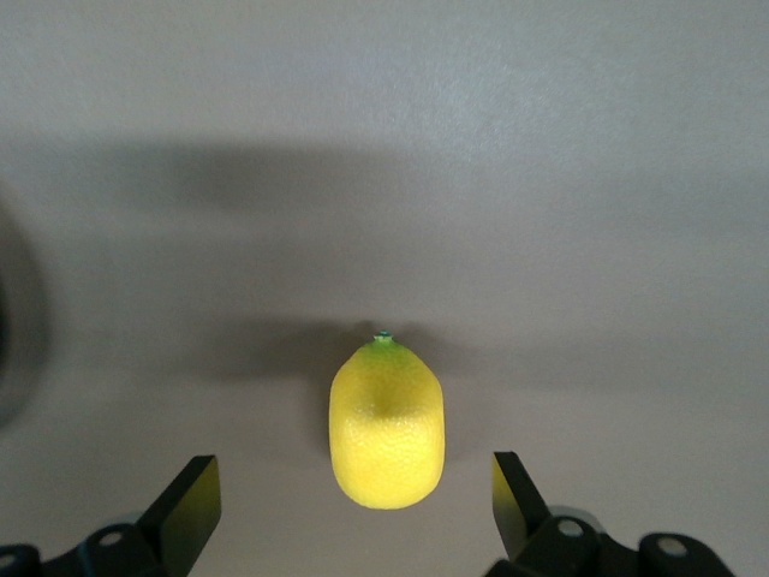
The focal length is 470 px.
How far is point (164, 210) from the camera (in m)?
0.24
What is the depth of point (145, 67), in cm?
22.0
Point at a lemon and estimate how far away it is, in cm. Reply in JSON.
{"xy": [386, 408], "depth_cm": 21.8}
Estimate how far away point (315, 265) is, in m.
0.25
